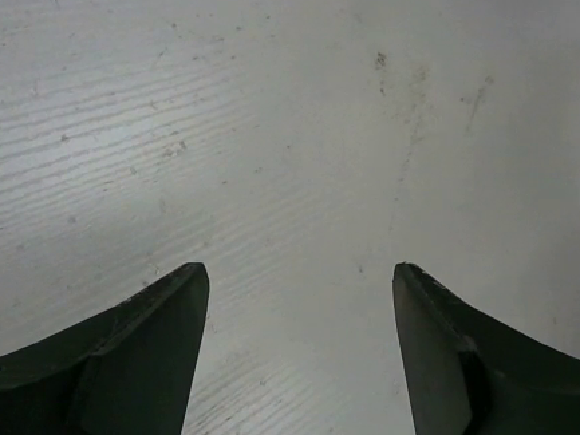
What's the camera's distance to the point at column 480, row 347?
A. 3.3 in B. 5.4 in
A.
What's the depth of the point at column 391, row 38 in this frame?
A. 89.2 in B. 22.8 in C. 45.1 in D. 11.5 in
D.
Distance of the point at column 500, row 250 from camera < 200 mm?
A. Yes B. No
B.
